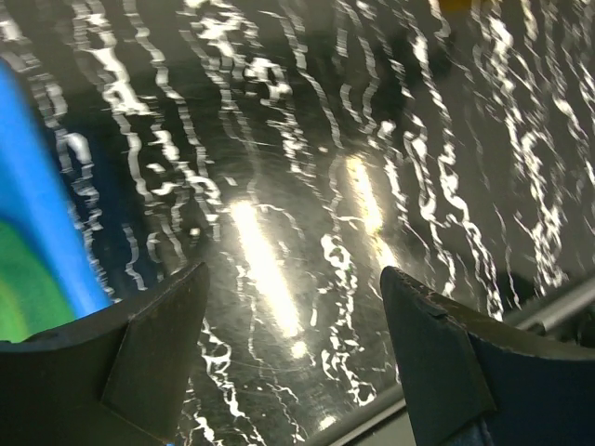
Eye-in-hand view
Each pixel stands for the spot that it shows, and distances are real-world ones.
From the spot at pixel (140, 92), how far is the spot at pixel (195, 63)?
Measured in 3D, the distance from the spot at pixel (140, 92) to the spot at pixel (195, 63) is 57 mm.
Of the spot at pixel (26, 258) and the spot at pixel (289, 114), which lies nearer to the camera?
When the spot at pixel (26, 258) and the spot at pixel (289, 114) are compared by distance to the camera, the closer is the spot at pixel (26, 258).
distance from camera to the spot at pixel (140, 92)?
The camera is separated from the spot at pixel (140, 92) by 320 mm.
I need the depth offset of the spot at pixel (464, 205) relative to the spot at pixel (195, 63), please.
The difference in camera distance, the spot at pixel (464, 205) minus the spot at pixel (195, 63), is 113 mm.
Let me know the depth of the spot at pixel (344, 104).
The distance between the lens and the spot at pixel (344, 104) is 385 mm.
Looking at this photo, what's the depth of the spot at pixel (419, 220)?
The camera's distance to the spot at pixel (419, 220) comes out to 426 mm.
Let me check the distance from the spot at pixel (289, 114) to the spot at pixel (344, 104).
As the crow flies, the spot at pixel (289, 114) to the spot at pixel (344, 104) is 63 mm.
